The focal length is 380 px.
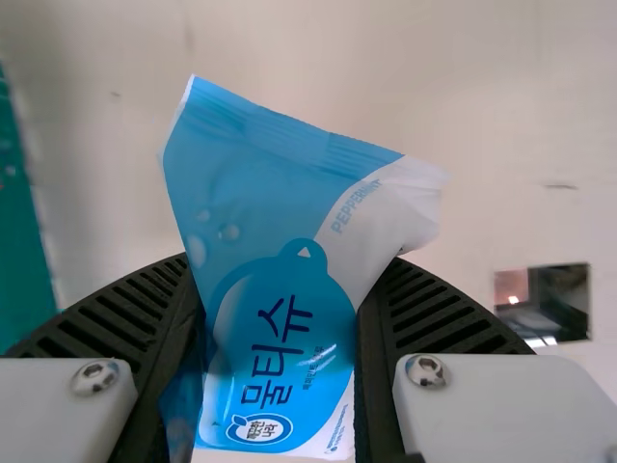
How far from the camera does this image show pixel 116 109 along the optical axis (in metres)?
0.256

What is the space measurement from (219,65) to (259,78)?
2.9 centimetres

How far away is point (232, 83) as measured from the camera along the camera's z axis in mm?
253

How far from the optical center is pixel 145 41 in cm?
25.0

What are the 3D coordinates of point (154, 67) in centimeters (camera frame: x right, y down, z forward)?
(-10.4, -10.7, 25.2)

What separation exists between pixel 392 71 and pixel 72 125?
0.222 meters

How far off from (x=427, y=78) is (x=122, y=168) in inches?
8.59

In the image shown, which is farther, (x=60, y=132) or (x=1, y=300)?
(x=60, y=132)

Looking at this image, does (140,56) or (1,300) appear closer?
(1,300)

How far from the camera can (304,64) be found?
252 mm

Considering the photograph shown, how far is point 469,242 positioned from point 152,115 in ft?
0.782

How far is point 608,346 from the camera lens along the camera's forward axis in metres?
0.277

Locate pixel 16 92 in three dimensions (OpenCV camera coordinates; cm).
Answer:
(-19.8, -9.0, 25.2)

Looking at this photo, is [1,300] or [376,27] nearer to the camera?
[1,300]

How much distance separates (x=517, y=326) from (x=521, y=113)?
0.501 feet

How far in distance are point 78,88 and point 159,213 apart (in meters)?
0.100

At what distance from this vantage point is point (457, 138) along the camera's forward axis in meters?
0.258

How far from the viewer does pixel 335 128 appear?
0.256 m

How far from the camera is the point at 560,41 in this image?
25.0 centimetres

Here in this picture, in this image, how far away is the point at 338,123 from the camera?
0.256 m

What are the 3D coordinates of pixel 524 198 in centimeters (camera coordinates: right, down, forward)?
(15.2, -1.9, 26.3)
